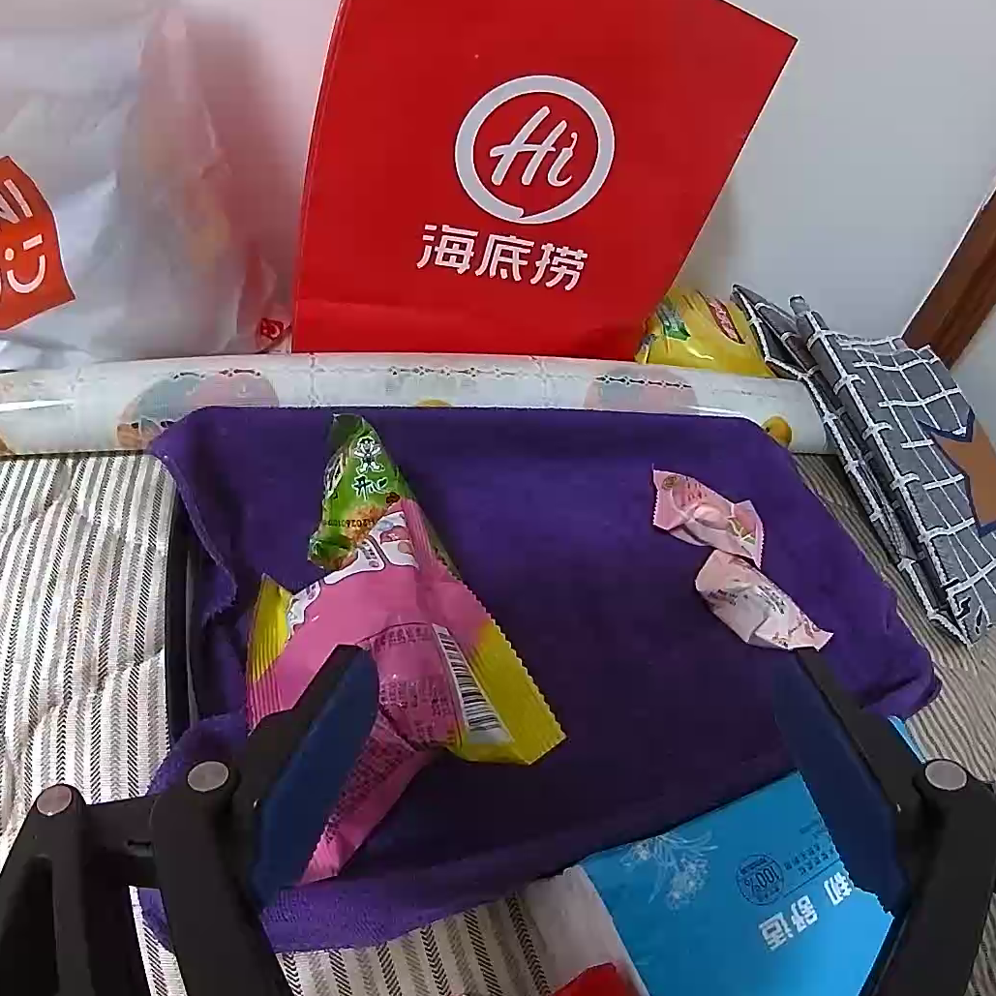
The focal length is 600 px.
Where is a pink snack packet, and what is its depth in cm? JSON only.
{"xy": [691, 510], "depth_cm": 30.2}
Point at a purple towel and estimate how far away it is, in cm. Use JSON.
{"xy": [535, 498], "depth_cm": 30.2}
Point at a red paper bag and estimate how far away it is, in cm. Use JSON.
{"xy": [540, 108], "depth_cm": 24.9}
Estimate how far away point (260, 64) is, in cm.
24.9
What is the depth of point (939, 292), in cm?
59.4
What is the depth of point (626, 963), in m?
0.117
